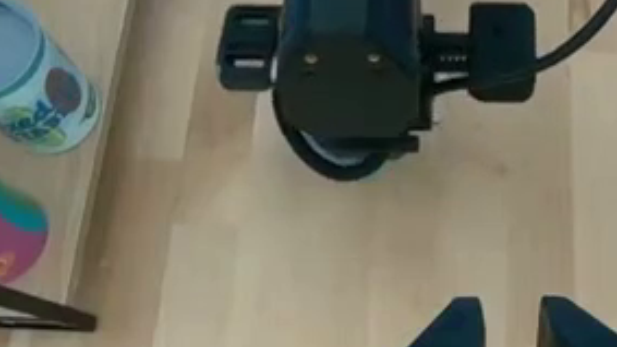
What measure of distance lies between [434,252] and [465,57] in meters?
0.152

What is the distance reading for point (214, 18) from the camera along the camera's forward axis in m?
0.575

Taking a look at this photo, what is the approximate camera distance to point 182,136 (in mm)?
542

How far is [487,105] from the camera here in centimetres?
51.9

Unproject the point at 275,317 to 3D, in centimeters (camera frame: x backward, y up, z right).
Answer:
(-48.6, -9.8, -2.0)

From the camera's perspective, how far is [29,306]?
0.423 m

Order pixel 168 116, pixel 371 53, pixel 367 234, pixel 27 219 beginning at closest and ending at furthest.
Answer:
pixel 371 53 < pixel 27 219 < pixel 367 234 < pixel 168 116

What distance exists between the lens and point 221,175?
0.527m

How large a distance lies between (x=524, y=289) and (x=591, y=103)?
0.505 feet

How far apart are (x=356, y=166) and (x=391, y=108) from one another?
0.285 ft

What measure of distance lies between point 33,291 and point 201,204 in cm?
11.9

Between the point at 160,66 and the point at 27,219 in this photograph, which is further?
the point at 160,66

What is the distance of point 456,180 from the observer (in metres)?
0.502

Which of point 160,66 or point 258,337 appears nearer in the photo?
point 258,337

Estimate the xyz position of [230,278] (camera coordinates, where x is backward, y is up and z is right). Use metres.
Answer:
(-0.499, -0.072, -0.051)

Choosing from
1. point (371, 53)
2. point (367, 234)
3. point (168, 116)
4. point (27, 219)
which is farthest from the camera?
point (168, 116)

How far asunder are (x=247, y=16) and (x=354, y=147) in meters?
0.130

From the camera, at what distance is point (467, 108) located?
52.1 cm

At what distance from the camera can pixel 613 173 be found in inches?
19.18

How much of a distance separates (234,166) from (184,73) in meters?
0.087

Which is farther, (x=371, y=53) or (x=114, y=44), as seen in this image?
(x=114, y=44)

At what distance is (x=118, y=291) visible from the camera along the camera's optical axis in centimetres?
50.7

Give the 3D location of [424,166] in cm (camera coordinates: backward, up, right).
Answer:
(-50.9, 0.5, 8.5)
